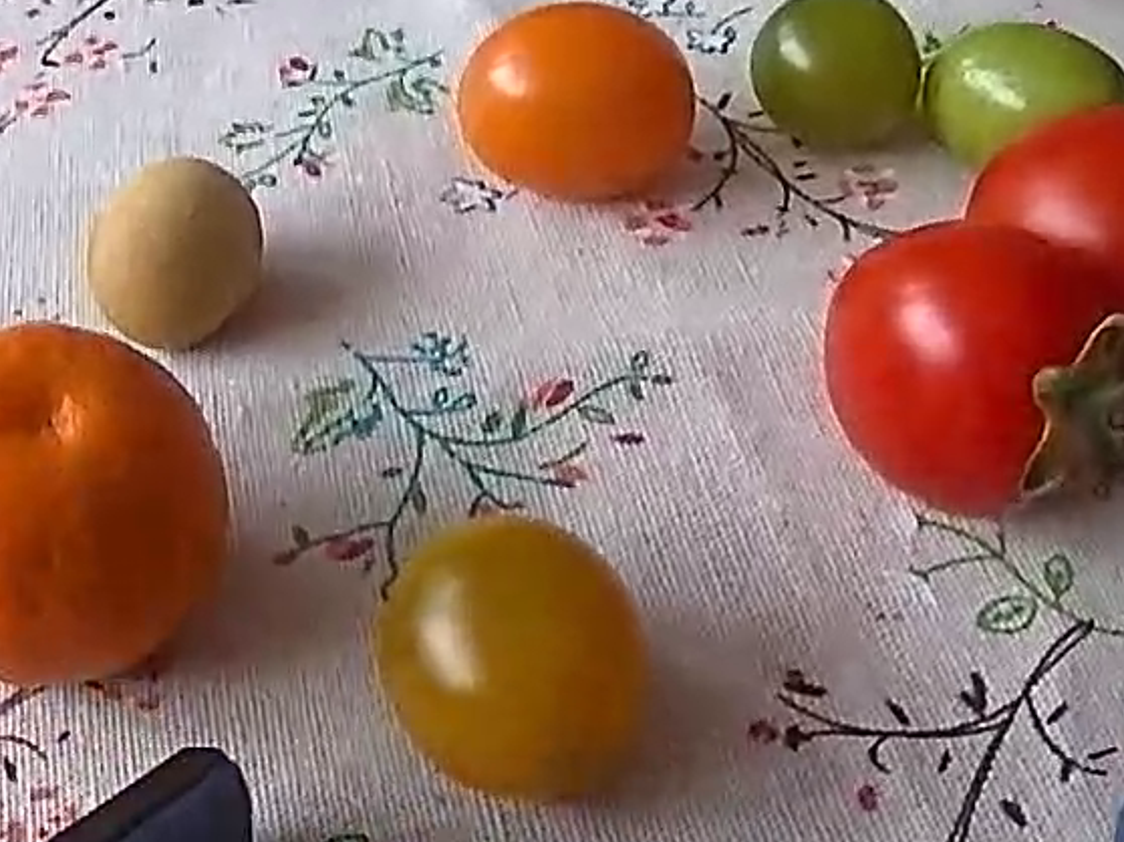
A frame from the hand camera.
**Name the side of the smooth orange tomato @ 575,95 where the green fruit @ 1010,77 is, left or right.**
right

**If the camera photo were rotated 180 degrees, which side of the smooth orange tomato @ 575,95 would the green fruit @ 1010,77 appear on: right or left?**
left

